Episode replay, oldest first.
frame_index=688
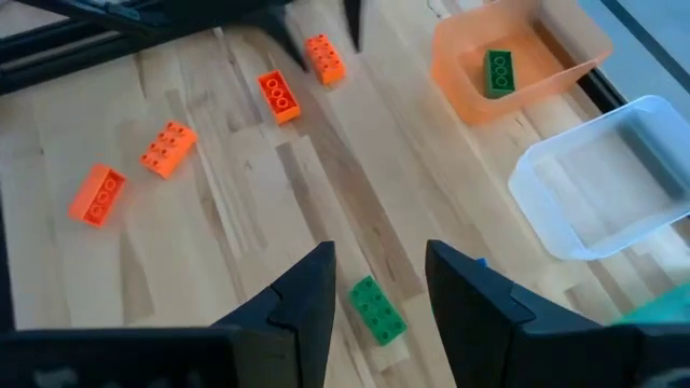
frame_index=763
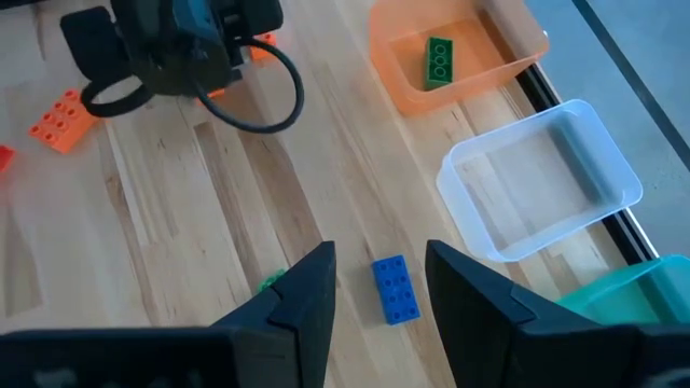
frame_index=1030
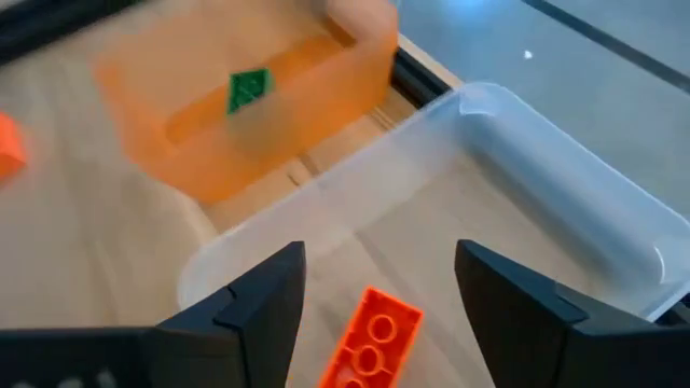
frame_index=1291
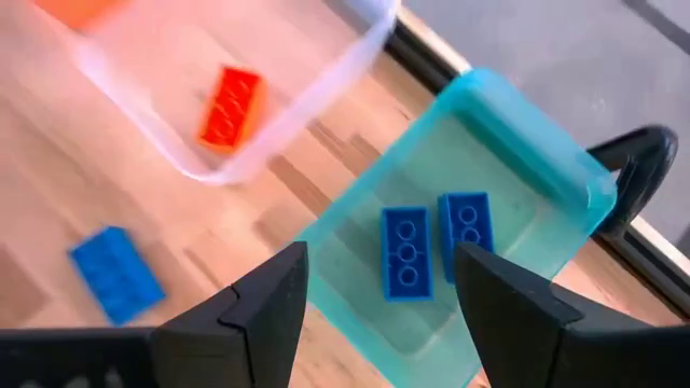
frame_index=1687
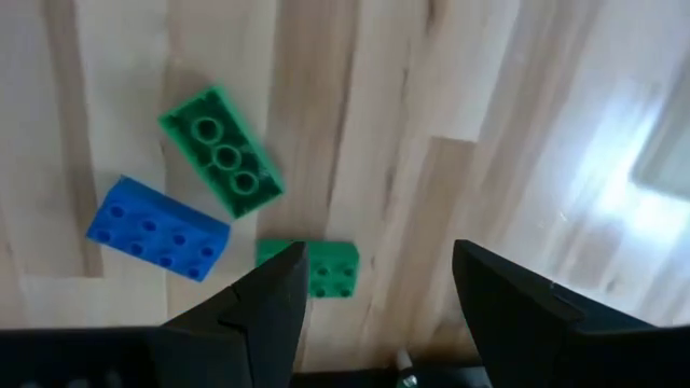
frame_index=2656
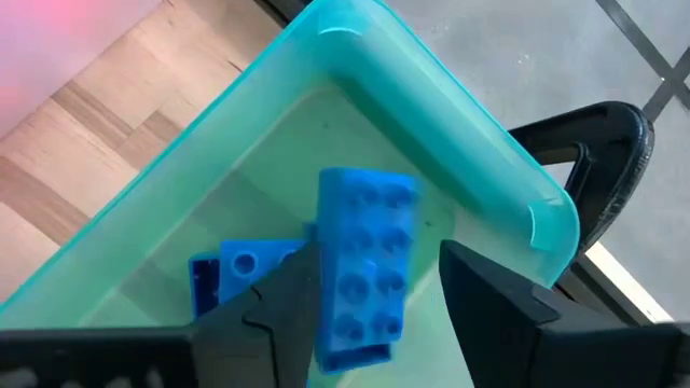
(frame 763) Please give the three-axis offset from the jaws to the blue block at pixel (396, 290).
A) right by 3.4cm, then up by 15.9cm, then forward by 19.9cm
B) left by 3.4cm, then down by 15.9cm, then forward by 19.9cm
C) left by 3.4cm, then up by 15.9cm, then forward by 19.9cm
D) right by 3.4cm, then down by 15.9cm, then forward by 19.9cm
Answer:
D
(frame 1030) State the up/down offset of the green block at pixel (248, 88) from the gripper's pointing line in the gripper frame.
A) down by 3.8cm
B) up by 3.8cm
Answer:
B
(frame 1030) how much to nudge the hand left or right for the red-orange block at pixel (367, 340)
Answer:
Left by 0.3cm
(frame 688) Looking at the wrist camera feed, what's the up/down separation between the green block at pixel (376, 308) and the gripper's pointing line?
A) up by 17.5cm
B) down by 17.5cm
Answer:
B
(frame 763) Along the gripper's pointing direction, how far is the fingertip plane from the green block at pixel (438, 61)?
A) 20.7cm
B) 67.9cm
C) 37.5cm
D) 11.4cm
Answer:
C
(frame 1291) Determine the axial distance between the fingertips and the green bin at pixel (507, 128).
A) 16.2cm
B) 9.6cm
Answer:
A
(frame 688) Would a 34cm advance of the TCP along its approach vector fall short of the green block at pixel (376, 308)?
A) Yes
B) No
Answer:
B
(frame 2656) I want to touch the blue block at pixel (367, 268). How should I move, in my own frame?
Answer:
Left by 0.6cm, then down by 0.9cm, then forward by 0.5cm
